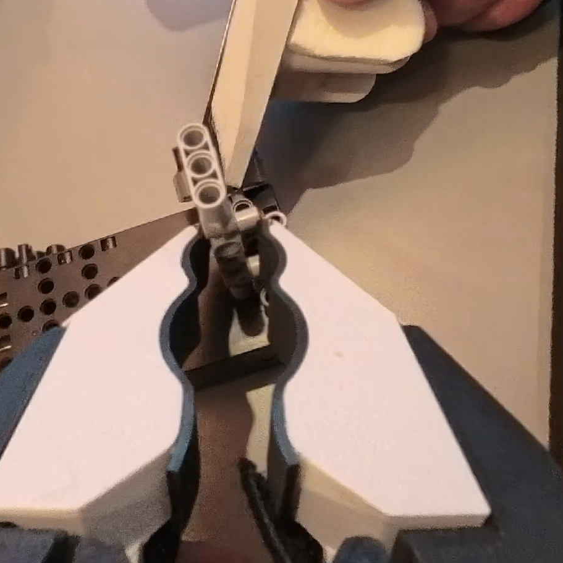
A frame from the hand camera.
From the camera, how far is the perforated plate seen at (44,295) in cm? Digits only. 15.9
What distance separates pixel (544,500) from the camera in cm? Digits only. 6.8
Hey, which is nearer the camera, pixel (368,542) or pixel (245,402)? pixel (368,542)
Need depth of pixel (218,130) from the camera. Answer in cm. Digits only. 15.8
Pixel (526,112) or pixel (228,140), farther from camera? pixel (526,112)
